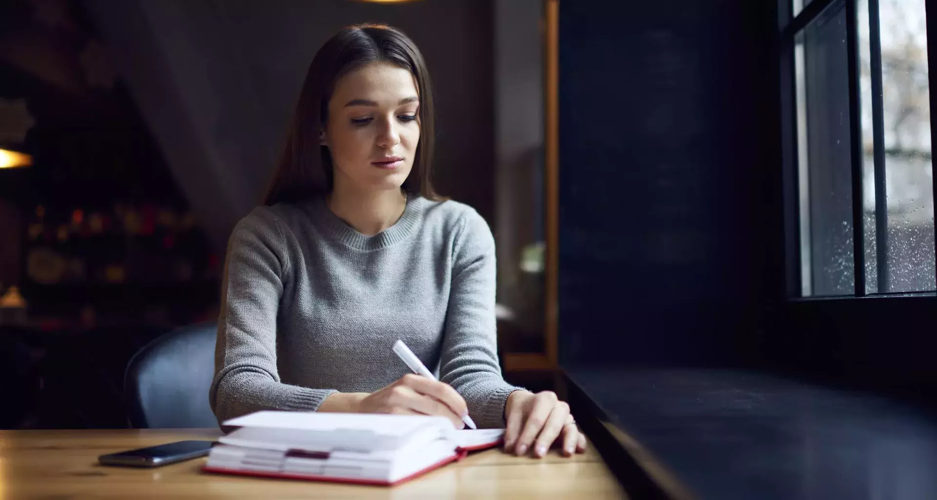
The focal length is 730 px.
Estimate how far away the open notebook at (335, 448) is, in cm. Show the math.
Opposite edges: (218, 439), (492, 446)
Actual size parallel to the image plane ≈ 29.1 cm
Apparent size = √((492 − 218)² + (446 − 439)²) = 274 px
Depth = focal length × actual size ÷ apparent size = 730 × 29.1 ÷ 274 = 77.5 cm
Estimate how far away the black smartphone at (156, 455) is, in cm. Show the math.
Opposite edges: (99, 464), (214, 444)
Actual size parallel to the image plane ≈ 13.7 cm
Apparent size = √((214 − 99)² + (464 − 444)²) = 117 px
Depth = focal length × actual size ÷ apparent size = 730 × 13.7 ÷ 117 = 85.5 cm
